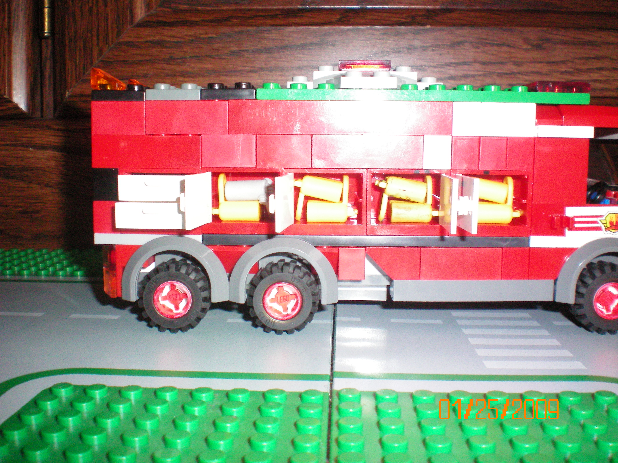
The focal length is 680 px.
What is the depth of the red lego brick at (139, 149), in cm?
20.0
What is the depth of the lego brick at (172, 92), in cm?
20.6
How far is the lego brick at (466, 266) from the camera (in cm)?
20.2
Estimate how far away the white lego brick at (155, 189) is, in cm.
19.7
